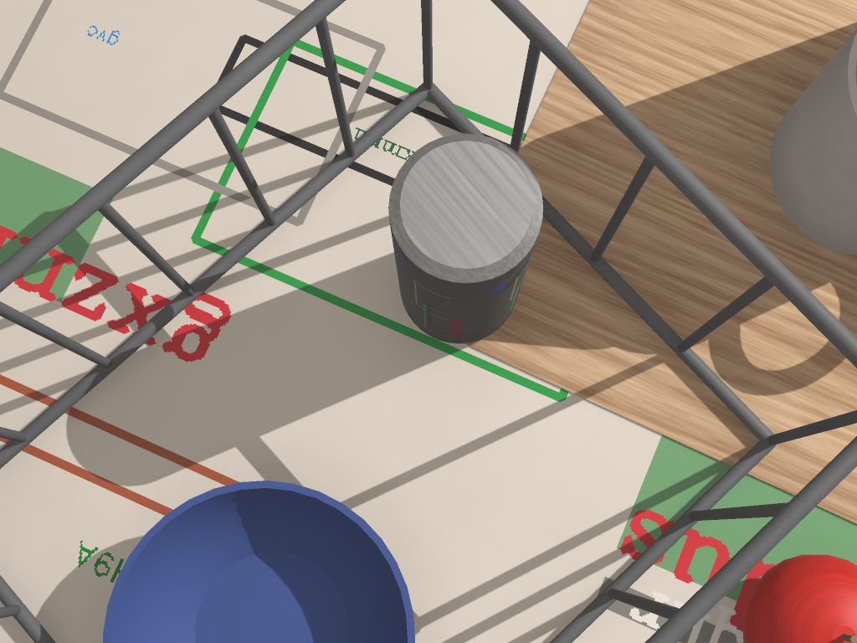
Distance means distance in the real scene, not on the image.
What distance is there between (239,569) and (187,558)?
24 millimetres

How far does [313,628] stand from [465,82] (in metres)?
0.257

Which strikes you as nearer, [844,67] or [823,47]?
[844,67]

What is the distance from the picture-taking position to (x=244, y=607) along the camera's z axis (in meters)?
0.491

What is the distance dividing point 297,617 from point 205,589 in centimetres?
4.1

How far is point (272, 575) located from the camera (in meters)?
0.493

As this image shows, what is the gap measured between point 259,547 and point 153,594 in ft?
0.156

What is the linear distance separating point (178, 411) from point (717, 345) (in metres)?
0.243

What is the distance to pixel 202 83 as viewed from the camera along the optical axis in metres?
0.540

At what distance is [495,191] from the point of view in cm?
38.9

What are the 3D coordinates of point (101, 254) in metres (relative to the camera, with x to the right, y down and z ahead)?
(-0.150, -0.031, 0.525)

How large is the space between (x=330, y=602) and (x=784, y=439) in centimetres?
20.4

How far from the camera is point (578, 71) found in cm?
37.4

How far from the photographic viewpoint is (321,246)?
1.723 feet

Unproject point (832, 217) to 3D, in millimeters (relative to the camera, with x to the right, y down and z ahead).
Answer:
(173, -45, 492)

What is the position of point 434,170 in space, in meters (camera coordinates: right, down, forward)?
(0.002, -0.052, 0.391)

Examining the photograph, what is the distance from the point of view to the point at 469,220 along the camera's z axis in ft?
1.271

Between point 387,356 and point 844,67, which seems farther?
point 387,356

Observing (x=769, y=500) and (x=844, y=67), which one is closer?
(x=844, y=67)

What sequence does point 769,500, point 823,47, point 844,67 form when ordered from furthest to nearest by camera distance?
1. point 823,47
2. point 769,500
3. point 844,67

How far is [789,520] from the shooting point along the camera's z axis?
0.347 meters

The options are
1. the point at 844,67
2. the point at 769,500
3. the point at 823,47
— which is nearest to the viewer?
the point at 844,67

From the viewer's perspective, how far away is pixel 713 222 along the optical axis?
0.367m
